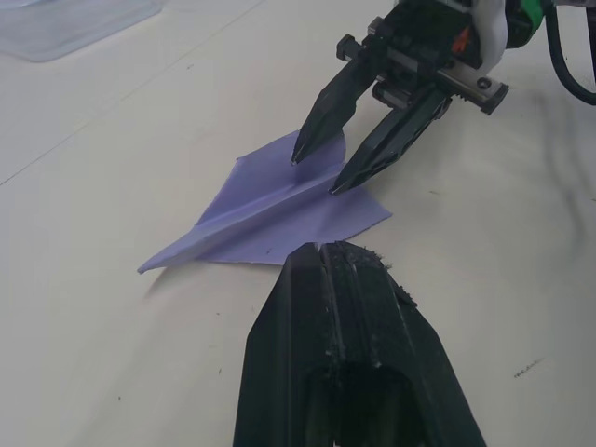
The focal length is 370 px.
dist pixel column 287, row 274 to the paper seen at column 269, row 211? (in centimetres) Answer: ~14.3 centimetres
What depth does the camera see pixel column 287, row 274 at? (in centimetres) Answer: ~7.7 centimetres
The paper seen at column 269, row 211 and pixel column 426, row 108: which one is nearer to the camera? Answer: pixel column 426, row 108
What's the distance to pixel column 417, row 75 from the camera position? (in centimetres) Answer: ~18.8 centimetres
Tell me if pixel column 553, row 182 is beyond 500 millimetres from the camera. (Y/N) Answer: N
